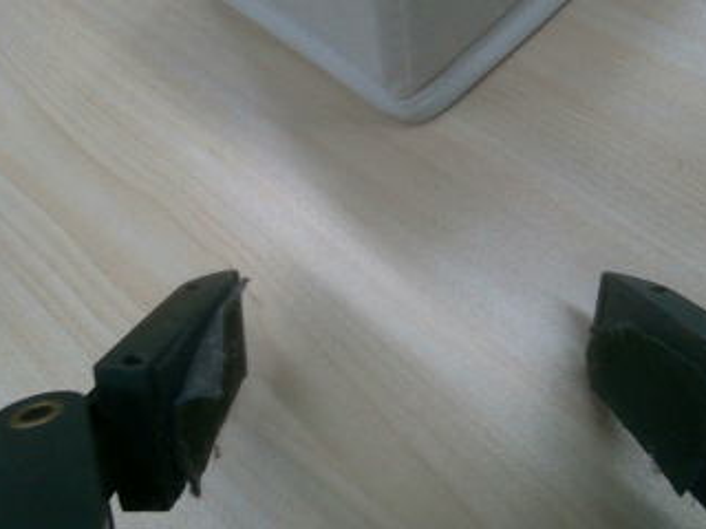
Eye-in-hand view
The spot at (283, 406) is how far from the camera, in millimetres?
Approximately 112 millimetres.
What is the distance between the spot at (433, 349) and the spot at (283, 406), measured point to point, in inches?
They're about 1.5 inches apart.
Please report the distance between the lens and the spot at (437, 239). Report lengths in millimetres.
Looks like 119 millimetres.
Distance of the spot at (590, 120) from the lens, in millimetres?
Estimated at 123 millimetres.
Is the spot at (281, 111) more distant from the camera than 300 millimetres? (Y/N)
N
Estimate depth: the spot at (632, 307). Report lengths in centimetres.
Somewhere near 7.8 centimetres.
